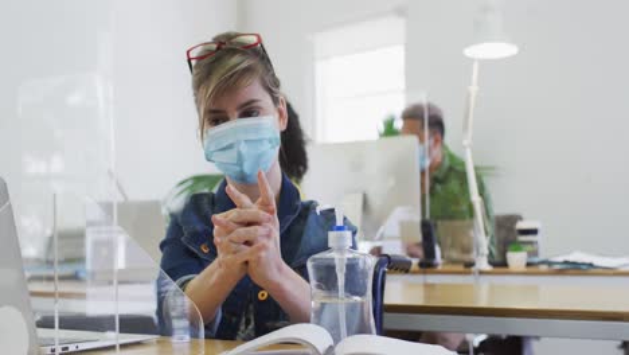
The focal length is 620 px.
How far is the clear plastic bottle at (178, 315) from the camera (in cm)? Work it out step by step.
Edges: (176, 289), (182, 342)
Real size: about 7.7 cm
Apparent size = sqrt((182 - 176)^2 + (342 - 289)^2) = 53 px
Depth = focal length * real size / apparent size = 620 * 7.7 / 53 = 90.1 cm
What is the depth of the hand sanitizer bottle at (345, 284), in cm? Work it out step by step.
Edges: (337, 207), (349, 336)
Real size: about 18.7 cm
Apparent size = sqrt((349 - 337)^2 + (336 - 207)^2) = 130 px
Depth = focal length * real size / apparent size = 620 * 18.7 / 130 = 89.2 cm
